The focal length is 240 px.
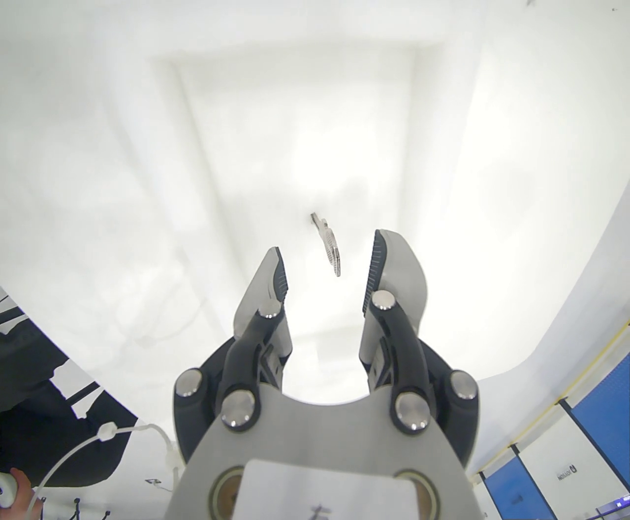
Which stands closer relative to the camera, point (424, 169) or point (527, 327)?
point (424, 169)

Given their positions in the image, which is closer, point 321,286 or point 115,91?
point 115,91

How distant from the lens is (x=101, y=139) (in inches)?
4.92

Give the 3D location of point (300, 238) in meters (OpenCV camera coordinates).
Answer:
(-0.015, -0.010, 0.180)

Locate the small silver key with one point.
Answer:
[330,241]

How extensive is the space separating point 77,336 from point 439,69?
0.34m

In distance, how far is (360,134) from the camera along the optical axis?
0.15m

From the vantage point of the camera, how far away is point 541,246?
0.23 m

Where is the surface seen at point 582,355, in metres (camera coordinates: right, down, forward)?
(2.271, 0.908, 1.920)

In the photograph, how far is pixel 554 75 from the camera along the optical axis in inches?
5.72

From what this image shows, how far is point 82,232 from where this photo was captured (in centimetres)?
14.9

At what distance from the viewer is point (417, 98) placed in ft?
0.47

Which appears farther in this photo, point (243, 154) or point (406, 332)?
point (243, 154)

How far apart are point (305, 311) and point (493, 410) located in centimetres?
285.1

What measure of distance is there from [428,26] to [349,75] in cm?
5.0

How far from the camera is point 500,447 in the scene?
2.89 m

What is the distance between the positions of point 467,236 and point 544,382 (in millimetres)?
2903

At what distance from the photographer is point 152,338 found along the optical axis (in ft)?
0.69
